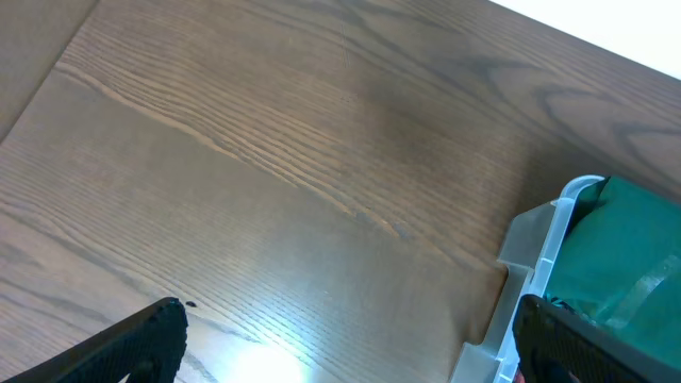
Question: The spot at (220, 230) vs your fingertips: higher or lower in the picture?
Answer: higher

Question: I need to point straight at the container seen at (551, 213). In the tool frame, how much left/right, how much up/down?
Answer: 18.9 cm right; 8.1 cm down

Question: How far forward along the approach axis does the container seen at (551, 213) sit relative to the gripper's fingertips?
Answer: 19.9 cm

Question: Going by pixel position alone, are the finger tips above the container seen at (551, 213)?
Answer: no

